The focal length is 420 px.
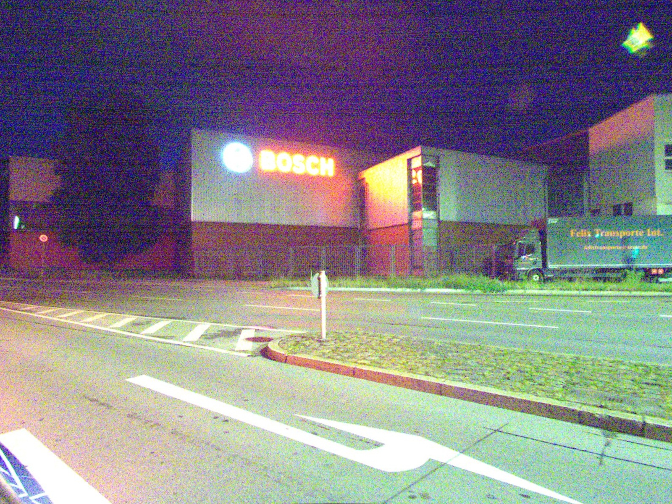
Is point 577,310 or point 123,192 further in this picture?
point 123,192

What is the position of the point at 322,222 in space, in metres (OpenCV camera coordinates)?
(-1.24, -2.64, 38.19)

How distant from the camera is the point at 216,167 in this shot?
3424 cm

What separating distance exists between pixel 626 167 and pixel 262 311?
28.6 m

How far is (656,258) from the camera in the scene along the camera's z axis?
23176 mm

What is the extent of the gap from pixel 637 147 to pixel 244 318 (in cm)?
2926

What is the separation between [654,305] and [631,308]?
4.24 feet

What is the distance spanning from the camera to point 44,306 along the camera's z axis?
44.9ft

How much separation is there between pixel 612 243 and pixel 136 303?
24110 mm

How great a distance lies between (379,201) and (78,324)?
2844 centimetres

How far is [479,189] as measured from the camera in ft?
109

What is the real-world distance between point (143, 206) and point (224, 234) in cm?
1151

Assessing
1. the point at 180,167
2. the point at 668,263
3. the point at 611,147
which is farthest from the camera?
the point at 180,167

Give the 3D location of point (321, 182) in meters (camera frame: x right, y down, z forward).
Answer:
(-1.29, -6.14, 38.37)

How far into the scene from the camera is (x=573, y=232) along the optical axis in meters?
23.5

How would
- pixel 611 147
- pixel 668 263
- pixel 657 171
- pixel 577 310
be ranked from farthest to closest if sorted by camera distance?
pixel 611 147
pixel 657 171
pixel 668 263
pixel 577 310

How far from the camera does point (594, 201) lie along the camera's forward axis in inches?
1268

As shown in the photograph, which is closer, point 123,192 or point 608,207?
point 608,207

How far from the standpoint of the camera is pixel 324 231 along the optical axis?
3838cm

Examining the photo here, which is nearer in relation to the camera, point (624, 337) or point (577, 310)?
point (624, 337)

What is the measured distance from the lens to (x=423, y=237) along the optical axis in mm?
31167

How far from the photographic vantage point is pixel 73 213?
36.3 m

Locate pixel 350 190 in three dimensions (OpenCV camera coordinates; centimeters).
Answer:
(138, -561, 3959)
